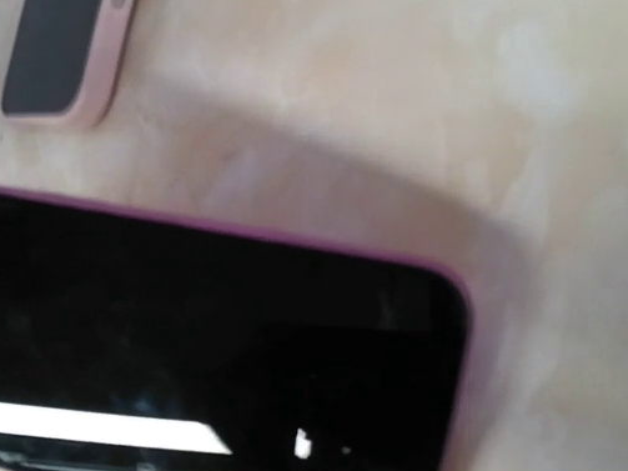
Operator: Distance of the surface at (377, 75) from the lens?
Robot: 15.6cm
Operator: What is the distance between the phone at (184, 372) and the surface at (338, 203), measured point to point?
Robot: 5.6cm
Operator: What distance is the surface at (517, 384) from the camera at?
Robot: 12.5cm
Operator: At which pixel can you see any case, and how far away, in centimetres?
Robot: (73, 30), 22.1cm
